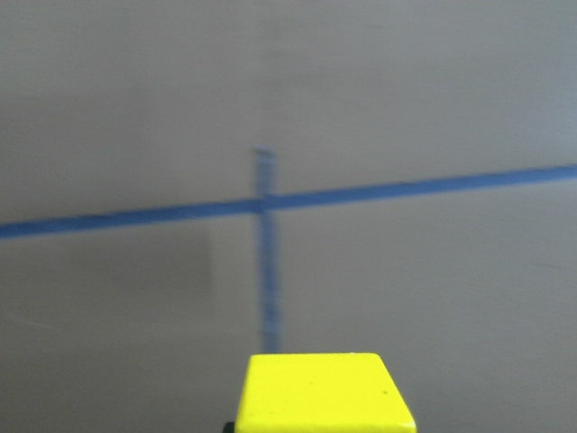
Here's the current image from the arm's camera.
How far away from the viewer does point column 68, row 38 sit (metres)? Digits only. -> 0.264
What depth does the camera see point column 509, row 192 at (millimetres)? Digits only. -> 291
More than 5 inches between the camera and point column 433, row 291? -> Yes.
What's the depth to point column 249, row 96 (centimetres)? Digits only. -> 27.4
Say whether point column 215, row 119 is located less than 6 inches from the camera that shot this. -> No.
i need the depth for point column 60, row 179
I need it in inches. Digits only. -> 10.5
